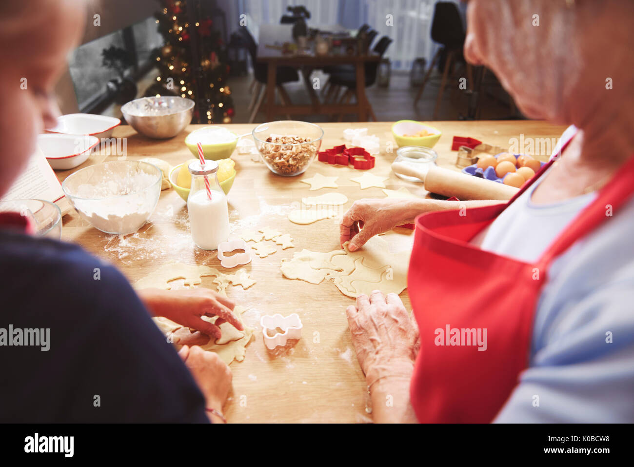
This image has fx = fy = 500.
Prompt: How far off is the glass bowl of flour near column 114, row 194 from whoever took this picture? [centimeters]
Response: 114.3 cm

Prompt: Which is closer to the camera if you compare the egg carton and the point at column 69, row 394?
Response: The point at column 69, row 394

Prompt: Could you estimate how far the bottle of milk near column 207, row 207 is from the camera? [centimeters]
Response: 101.2 cm

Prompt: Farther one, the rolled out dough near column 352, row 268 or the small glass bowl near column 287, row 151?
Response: The small glass bowl

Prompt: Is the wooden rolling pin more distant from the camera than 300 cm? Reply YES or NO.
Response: NO

